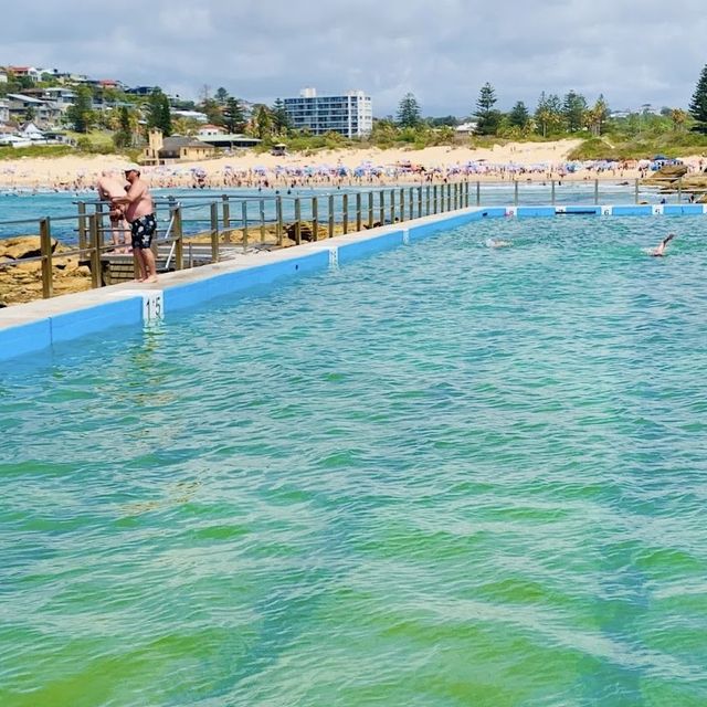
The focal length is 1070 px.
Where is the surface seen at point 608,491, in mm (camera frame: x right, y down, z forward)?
(1413, 763, 5934)

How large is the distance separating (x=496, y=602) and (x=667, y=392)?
4104mm

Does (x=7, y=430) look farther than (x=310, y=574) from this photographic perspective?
Yes

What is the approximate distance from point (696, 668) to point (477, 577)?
111cm

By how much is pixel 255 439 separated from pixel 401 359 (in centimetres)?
287

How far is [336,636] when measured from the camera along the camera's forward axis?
168 inches

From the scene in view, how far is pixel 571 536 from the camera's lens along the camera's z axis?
208 inches

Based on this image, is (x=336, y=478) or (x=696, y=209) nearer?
(x=336, y=478)

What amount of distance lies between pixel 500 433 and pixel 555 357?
280 cm

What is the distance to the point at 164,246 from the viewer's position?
674 inches

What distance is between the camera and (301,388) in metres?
8.51

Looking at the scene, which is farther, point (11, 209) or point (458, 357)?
point (11, 209)

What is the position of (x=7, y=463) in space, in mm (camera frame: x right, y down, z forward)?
(-2116, 672, 6535)

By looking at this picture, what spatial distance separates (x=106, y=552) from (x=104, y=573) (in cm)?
26

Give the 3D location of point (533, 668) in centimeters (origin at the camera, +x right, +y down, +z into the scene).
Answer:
(67, 117, 397)

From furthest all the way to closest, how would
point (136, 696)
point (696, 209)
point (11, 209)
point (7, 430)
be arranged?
point (11, 209) → point (696, 209) → point (7, 430) → point (136, 696)

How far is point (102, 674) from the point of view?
13.1 ft

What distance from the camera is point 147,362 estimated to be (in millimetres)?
9680

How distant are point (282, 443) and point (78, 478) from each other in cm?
134

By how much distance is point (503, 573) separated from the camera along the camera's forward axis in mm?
4816

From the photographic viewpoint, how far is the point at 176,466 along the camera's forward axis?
255 inches

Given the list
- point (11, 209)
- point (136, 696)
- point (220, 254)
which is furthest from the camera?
point (11, 209)

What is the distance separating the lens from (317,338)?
1075cm
